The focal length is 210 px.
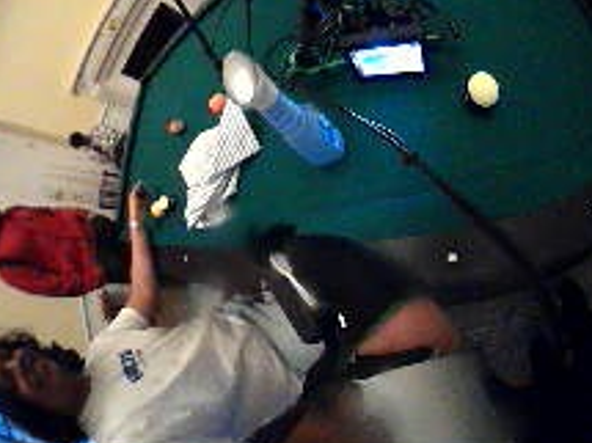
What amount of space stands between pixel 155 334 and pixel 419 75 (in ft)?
2.81

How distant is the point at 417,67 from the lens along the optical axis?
265 millimetres

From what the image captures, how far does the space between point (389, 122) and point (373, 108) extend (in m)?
0.04

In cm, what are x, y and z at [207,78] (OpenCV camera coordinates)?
(-31.5, -51.6, 61.7)

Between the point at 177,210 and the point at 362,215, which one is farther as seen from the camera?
the point at 177,210

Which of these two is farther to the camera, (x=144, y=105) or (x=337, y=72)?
(x=144, y=105)

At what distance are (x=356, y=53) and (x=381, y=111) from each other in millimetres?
109

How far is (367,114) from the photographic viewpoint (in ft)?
1.13

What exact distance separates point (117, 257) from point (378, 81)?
53.56 inches

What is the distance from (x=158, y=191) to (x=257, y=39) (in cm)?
67.3

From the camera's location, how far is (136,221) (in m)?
0.64

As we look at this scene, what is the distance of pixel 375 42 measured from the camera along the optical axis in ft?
0.76

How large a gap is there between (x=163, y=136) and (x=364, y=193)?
86.6 cm

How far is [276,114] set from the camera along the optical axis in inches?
9.03

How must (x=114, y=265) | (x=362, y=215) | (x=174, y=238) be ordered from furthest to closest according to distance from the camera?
(x=114, y=265)
(x=174, y=238)
(x=362, y=215)

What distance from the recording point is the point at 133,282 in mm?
601

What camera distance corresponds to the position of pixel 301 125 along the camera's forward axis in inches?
10.12

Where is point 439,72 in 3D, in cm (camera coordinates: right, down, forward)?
(26.0, -24.1, 27.4)

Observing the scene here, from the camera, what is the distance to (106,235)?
0.93 meters

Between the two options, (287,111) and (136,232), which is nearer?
(287,111)

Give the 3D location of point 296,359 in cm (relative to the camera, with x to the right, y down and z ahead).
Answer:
(0.9, 38.7, 55.3)

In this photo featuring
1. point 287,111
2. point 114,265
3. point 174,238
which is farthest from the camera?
point 114,265

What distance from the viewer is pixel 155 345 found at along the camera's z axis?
0.44 meters
